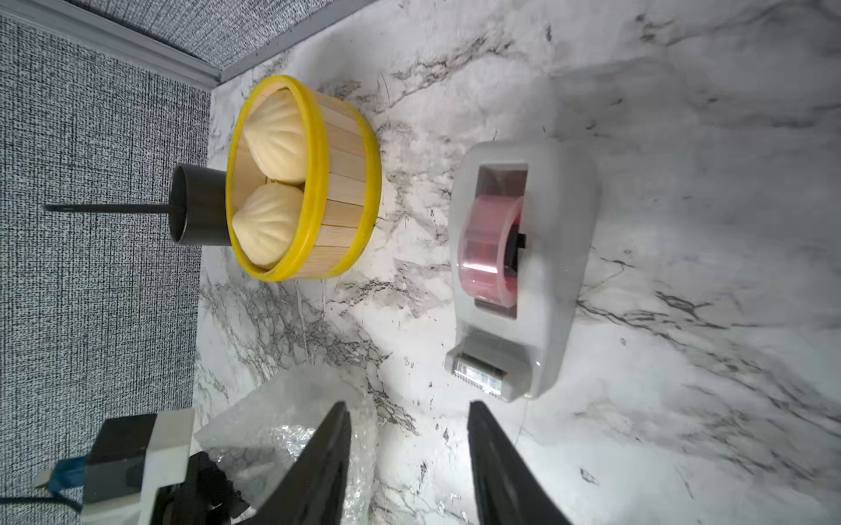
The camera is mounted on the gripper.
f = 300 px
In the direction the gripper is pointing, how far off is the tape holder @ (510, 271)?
5.1 cm from the fingertips.
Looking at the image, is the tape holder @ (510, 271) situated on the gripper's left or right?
Right, as far as I can tell.
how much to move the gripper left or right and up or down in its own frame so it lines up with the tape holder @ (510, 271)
Move the gripper 4.2 cm right and 2.5 cm up.
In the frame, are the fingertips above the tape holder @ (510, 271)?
No.
